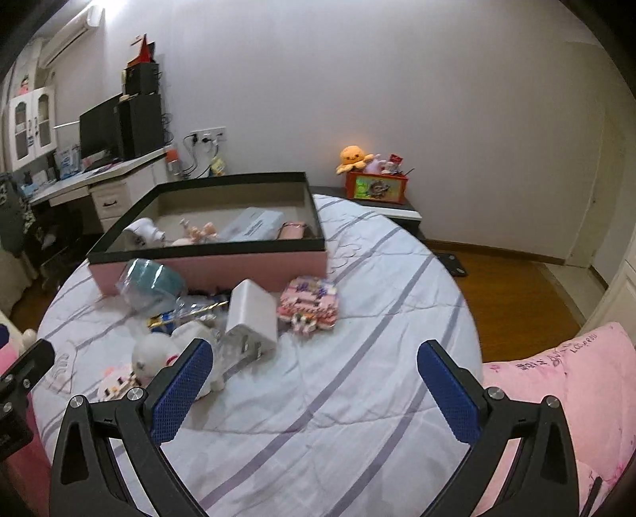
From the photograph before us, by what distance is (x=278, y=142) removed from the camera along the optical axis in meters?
1.28

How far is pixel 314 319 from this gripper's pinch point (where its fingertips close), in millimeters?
70

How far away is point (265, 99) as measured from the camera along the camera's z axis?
111.7 centimetres

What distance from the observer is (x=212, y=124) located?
1189 millimetres

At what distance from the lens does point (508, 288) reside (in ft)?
4.46

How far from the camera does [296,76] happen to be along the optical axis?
1036 millimetres

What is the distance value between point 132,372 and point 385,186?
131.8 cm

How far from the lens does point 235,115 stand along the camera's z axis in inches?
46.02

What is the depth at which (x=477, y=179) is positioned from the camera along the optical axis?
4.389 ft

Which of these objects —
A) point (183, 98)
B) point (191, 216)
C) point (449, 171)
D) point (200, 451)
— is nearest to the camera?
point (200, 451)

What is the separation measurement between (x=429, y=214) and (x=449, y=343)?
1577mm

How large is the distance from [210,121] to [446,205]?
1.63 metres

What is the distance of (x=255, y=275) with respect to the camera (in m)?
0.23

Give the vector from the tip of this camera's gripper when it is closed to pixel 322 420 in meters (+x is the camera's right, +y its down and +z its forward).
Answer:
(0.006, 0.062, 0.013)

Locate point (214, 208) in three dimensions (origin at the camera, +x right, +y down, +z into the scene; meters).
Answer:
(-0.174, -0.113, 0.397)

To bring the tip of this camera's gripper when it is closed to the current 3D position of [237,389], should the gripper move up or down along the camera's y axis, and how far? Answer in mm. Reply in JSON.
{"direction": "down", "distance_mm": 48}

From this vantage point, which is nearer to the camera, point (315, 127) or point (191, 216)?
point (191, 216)

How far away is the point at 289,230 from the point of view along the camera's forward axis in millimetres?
260

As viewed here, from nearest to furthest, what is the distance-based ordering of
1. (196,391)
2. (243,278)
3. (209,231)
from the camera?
1. (196,391)
2. (243,278)
3. (209,231)

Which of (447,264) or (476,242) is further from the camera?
(476,242)

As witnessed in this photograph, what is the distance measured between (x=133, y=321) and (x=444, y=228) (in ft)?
6.03

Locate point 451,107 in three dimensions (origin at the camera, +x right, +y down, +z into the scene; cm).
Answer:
(84.9, -101.8, 107.0)

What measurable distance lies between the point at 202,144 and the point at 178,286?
1425mm

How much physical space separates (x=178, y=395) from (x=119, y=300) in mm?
228

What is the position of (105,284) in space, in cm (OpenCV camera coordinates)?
(-24.5, 1.4, 21.4)

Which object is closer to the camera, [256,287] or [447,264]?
[256,287]

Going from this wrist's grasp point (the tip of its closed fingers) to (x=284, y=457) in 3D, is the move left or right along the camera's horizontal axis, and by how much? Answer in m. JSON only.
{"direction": "left", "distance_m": 0.019}
